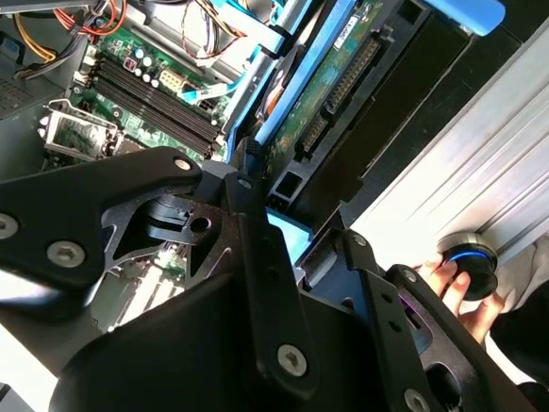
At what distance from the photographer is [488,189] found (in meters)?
0.406

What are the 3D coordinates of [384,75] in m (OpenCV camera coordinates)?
(0.034, -0.040, 0.116)

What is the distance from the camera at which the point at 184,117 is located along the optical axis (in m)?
0.367

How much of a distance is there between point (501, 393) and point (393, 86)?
0.289 ft

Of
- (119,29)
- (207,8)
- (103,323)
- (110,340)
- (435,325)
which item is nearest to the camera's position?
(110,340)

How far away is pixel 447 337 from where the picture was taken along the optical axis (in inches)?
3.99

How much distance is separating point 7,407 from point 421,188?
1.379 m

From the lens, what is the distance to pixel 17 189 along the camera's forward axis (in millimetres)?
74

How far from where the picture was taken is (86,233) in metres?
0.072

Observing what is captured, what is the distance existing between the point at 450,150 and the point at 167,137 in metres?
0.293

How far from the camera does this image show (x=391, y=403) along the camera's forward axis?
0.068 metres

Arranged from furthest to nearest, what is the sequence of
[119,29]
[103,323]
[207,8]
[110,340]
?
[103,323] > [119,29] > [207,8] > [110,340]

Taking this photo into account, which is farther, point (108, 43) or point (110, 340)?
point (108, 43)

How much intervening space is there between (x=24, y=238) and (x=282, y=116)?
10.8cm

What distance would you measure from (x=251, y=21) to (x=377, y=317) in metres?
0.141

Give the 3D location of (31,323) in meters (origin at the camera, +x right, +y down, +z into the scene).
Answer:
(-0.043, 0.021, 0.064)

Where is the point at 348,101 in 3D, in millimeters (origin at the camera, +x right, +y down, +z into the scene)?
(24, -34, 121)

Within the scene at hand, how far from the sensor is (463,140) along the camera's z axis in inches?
15.01

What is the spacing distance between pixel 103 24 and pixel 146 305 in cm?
30.0

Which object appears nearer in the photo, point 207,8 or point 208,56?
point 207,8

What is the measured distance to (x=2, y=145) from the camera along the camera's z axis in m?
0.319

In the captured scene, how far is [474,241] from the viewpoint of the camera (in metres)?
0.424

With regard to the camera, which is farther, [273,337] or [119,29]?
[119,29]
